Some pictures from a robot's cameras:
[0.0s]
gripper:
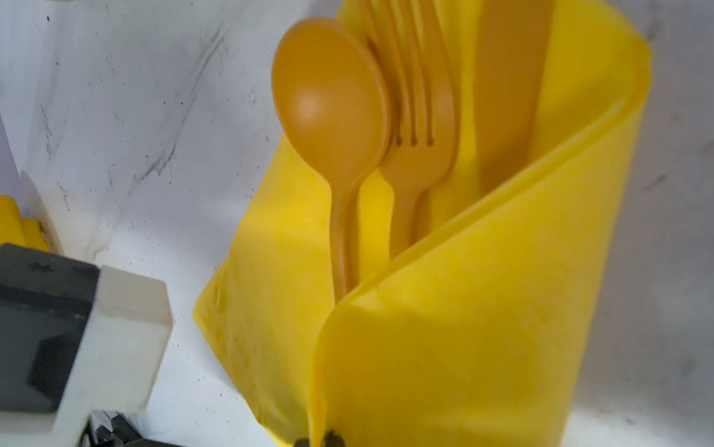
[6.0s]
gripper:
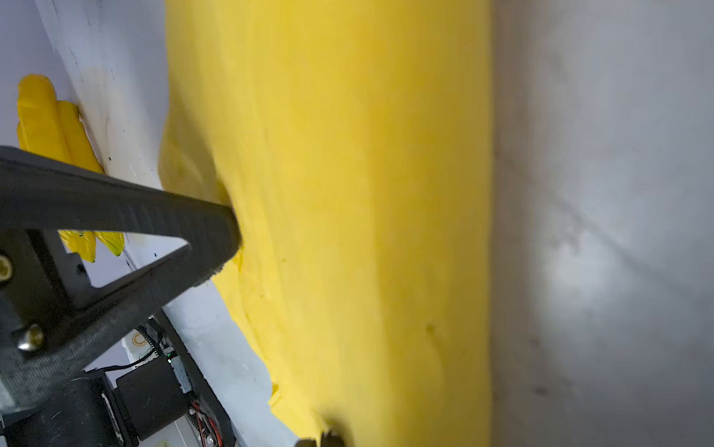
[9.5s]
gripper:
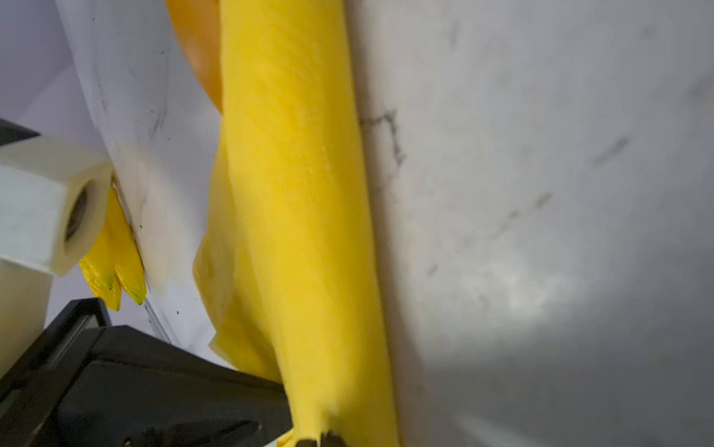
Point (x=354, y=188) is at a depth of 7.4 centimetres.
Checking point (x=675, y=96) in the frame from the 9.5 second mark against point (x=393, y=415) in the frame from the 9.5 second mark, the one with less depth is point (x=675, y=96) in the frame from the 9.5 second mark.
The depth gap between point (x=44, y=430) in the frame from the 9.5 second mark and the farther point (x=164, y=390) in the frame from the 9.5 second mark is 2.4 centimetres.
